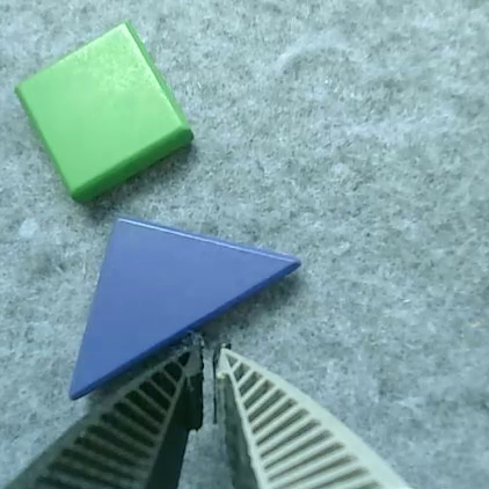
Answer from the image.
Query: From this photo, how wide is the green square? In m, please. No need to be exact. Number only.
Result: 0.04
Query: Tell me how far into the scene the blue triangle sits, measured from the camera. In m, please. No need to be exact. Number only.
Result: 0.13
